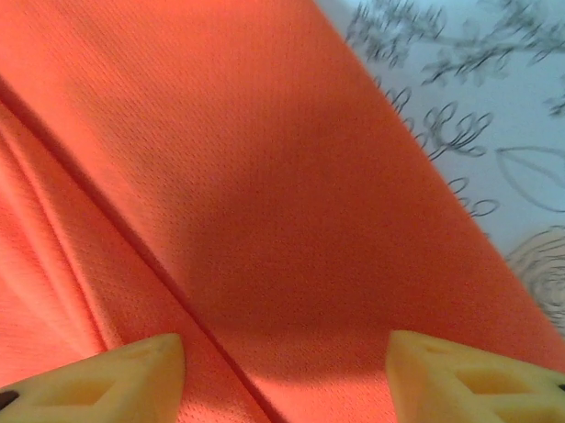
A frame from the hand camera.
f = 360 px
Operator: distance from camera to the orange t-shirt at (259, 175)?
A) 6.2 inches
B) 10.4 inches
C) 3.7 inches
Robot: C)
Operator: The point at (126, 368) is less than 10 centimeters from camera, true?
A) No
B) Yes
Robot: B)
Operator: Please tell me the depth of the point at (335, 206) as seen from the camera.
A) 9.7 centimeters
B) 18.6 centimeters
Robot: A)
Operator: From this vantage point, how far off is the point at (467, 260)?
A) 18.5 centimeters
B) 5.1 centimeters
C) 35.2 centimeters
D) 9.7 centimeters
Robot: D)
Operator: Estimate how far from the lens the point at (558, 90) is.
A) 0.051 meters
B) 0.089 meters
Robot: B)
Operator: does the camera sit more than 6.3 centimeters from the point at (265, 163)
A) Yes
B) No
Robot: A)
